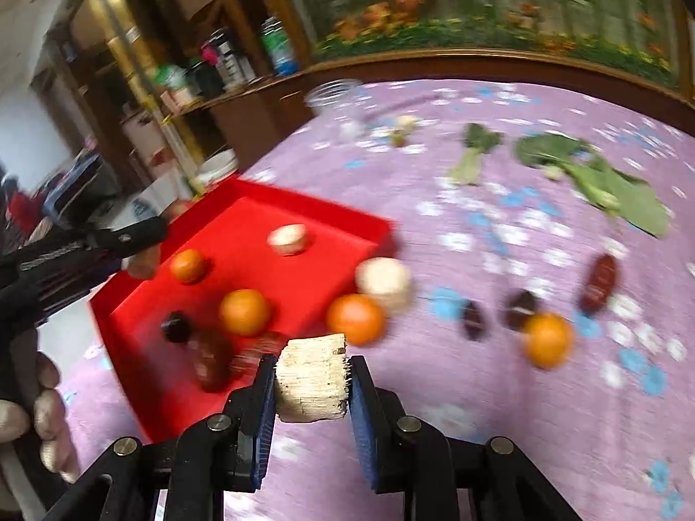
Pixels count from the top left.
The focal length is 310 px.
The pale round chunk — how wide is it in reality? around 44 mm
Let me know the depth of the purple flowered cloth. around 119 mm
